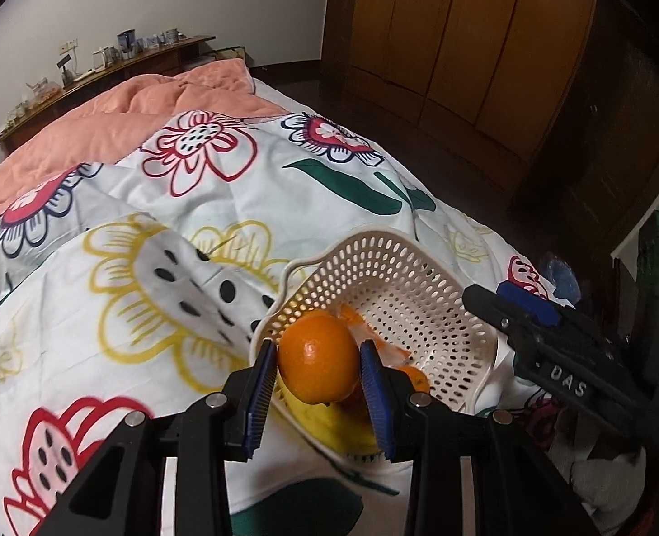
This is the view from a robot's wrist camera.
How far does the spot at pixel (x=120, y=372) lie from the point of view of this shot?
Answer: Roughly 12.1 centimetres
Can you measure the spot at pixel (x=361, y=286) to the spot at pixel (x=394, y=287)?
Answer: Roughly 3.2 centimetres
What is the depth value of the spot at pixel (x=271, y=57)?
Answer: Roughly 230.9 centimetres
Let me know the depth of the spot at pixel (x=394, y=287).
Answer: Roughly 26.4 centimetres
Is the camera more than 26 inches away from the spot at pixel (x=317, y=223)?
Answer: No
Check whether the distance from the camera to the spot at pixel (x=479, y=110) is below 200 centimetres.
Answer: Yes
